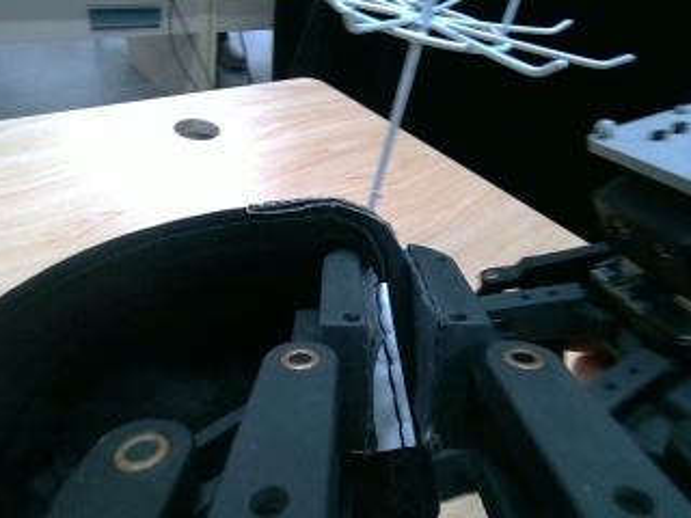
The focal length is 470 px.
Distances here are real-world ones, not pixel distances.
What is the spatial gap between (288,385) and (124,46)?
245.9 centimetres

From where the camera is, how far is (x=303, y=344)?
0.240 feet

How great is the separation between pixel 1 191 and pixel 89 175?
68 mm

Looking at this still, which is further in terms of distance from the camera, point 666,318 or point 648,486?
point 666,318

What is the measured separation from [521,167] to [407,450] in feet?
3.67

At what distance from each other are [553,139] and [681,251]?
1.00 m

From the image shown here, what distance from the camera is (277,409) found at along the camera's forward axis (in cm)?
6.0

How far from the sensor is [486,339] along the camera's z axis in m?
0.08

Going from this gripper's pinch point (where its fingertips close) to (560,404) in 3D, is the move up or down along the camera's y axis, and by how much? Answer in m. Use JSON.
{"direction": "down", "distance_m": 0.017}

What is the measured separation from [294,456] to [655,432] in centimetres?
12.7

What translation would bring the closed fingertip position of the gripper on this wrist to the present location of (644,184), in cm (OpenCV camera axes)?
(9.2, -2.7, 4.6)

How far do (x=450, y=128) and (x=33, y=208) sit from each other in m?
1.00

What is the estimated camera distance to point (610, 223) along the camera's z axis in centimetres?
16.7

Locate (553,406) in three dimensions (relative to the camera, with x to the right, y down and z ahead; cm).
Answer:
(2.7, 1.9, 6.0)

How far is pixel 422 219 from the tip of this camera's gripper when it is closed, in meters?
0.37

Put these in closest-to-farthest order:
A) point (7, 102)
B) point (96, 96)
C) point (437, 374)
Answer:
1. point (437, 374)
2. point (7, 102)
3. point (96, 96)

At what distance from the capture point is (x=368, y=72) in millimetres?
1286

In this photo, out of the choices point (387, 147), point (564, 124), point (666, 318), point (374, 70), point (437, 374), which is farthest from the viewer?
point (374, 70)

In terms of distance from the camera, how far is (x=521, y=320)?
0.604ft

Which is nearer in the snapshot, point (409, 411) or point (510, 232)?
point (409, 411)

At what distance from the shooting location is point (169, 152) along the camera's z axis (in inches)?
18.43

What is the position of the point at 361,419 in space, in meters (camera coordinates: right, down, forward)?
(0.003, 0.028, 0.080)

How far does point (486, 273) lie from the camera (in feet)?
0.67

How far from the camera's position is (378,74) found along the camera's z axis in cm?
125.8

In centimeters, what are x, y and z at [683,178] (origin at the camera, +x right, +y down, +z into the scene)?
(9.9, -2.4, 13.8)

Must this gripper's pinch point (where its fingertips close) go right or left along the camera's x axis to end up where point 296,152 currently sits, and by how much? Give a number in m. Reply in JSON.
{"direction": "left", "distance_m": 0.062}
